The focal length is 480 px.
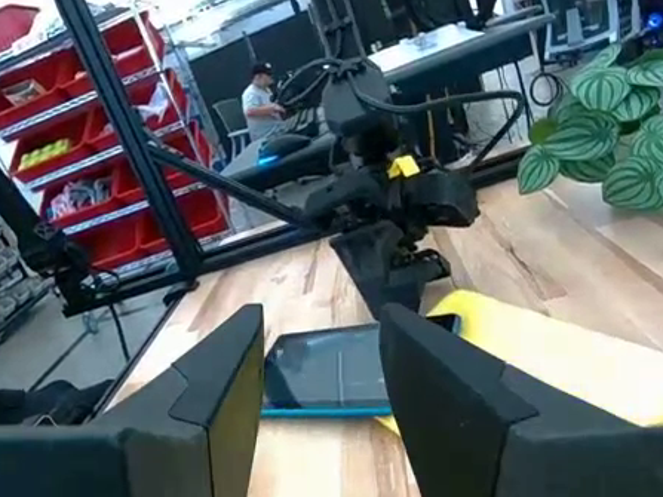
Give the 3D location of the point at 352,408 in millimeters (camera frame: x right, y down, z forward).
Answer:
(15, 122, 371)

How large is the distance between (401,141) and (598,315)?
217mm

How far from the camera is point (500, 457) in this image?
0.207 feet

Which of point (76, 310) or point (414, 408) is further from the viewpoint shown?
point (76, 310)

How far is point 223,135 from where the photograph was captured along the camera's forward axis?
3611 millimetres

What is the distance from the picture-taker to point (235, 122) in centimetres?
370.4

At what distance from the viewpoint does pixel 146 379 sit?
0.543 m

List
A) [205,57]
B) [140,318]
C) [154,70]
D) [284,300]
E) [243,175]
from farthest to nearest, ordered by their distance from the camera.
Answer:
[205,57], [154,70], [243,175], [140,318], [284,300]

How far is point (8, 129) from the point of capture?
9.387 ft

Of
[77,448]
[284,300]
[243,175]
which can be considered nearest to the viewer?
[77,448]

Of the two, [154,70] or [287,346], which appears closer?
[287,346]

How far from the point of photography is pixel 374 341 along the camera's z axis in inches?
17.89

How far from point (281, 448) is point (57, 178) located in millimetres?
3260

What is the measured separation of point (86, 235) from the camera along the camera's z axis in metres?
3.228

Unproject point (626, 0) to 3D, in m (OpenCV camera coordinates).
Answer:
(1.852, -1.566, 3.226)

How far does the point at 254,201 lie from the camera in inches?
30.66

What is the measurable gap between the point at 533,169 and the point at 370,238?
252 mm

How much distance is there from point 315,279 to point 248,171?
20.93 inches

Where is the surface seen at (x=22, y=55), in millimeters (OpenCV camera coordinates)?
(-1864, -1168, 2718)

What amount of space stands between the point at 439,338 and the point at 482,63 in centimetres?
118.7

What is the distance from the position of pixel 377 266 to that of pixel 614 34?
11.941ft

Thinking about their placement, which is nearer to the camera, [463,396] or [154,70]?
[463,396]

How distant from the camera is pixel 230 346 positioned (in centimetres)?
8.0
